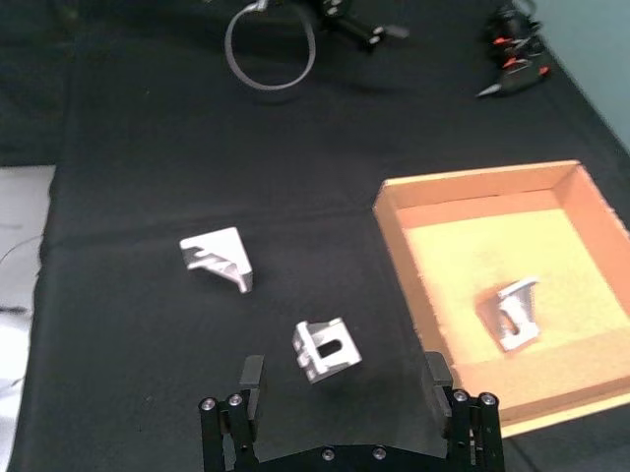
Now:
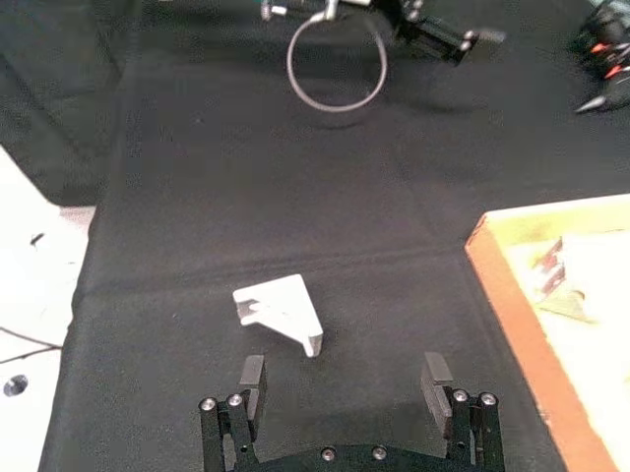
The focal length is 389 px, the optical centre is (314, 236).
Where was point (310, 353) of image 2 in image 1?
[243, 290]
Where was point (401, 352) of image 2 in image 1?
[315, 288]
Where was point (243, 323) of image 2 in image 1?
[189, 267]
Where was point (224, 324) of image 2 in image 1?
[174, 269]
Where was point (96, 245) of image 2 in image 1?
[59, 204]
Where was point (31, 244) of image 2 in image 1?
out of view
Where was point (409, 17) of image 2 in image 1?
[328, 13]
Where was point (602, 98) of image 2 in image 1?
[499, 85]
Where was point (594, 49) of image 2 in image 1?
[496, 42]
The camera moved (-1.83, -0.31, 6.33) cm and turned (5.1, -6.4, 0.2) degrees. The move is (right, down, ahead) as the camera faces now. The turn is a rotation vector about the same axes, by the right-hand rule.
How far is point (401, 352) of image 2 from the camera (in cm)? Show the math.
In image 1: (315, 288)
Lens distortion: small
With the camera's turn undone = (315, 288) rotated by (-5.1, 6.4, -0.2) degrees = (359, 324)
Parallax in x = 359 − 401 = -42 px
Pixels from centre = 359 − 314 = 45 px
Depth = (focal length × move right − pixels from centre × move ahead) / parallax = (389 × (-1.83) − 45 × 6.33) / (-42) = (-711.87 − 284.85) / (-42) = -996.72 / (-42) = 23.7 cm
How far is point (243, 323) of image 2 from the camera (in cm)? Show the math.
In image 1: (189, 267)
Lens distortion: small
With the camera's turn undone = (189, 267) rotated by (-5.1, 6.4, -0.2) degrees = (235, 301)
Parallax in y = 301 − 323 = -22 px
Pixels from centre = 301 − 236 = 65 px
Depth = (focal length × move down − pixels from centre × move ahead) / parallax = (389 × (-0.31) − 65 × 6.33) / (-22) = (-120.59 − 411.45) / (-22) = -532.04 / (-22) = 24.2 cm
